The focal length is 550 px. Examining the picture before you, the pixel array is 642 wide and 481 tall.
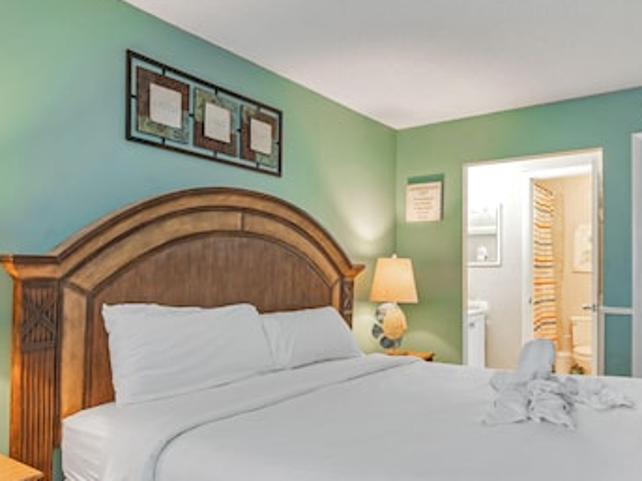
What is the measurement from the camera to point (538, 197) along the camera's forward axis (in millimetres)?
5303

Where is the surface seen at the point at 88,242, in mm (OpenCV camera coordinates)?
(-948, 13, 2238)

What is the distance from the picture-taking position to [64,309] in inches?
84.6

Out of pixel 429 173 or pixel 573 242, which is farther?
pixel 573 242

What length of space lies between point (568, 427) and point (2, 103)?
2.36m

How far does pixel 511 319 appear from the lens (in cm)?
526

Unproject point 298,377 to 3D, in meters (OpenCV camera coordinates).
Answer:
(-0.10, 0.63, 2.48)

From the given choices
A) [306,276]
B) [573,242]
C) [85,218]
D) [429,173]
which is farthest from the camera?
[573,242]

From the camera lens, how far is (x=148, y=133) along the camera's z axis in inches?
105

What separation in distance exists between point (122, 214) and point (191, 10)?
1067mm

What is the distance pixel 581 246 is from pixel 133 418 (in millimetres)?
5530

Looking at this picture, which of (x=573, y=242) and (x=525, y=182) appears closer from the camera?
(x=525, y=182)

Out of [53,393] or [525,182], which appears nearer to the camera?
[53,393]

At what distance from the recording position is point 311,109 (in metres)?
3.80

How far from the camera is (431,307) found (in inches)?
178

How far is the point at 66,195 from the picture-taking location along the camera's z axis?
2320mm

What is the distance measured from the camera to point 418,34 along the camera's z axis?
2918 millimetres

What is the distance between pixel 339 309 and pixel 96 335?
6.12 feet

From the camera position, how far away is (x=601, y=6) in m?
2.61

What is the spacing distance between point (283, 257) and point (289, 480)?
1.96 m

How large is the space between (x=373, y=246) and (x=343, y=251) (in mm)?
700

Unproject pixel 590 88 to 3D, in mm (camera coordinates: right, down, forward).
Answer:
(1813, -1010, 3715)

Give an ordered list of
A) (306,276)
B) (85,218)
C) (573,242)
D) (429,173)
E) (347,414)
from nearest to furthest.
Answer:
1. (347,414)
2. (85,218)
3. (306,276)
4. (429,173)
5. (573,242)
